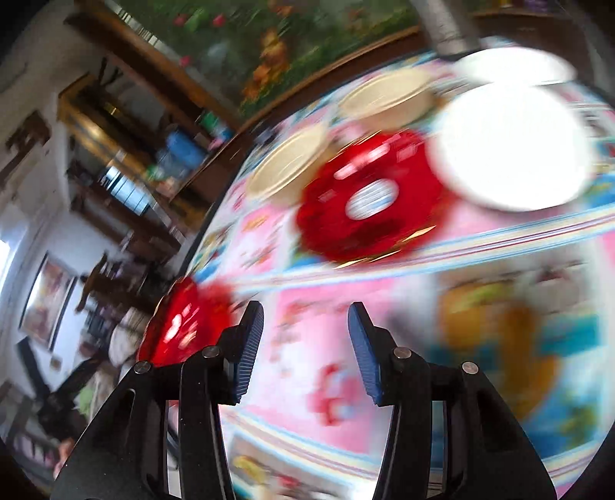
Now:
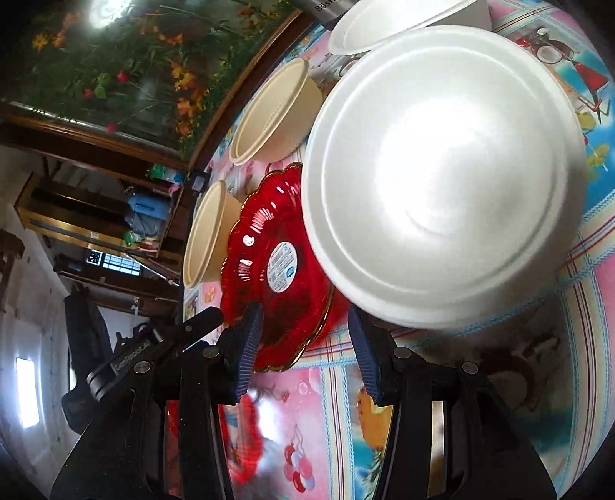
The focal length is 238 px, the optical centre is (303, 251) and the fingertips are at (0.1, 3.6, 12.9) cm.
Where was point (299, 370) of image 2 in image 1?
[369, 281]
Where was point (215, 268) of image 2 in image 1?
[292, 188]
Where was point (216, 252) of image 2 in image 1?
[302, 175]
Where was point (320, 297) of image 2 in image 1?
[416, 223]
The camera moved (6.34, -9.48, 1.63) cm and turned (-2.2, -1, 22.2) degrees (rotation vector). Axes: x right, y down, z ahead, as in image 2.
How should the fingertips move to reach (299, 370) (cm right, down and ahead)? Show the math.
Match in image 1: (369, 281)
Lens distortion: too large to triangulate
Depth ≈ 16.0 cm
Right of the camera ≈ -0.3 cm
Down from the camera ≈ 8.8 cm
From the fingertips = (right, down, depth) - fingertips = (-0.3, 8.8, 16.0) - (0.1, 3.6, 12.9) = (-0.4, 5.2, 3.1) cm
Would closing now pinch that exact spot? no
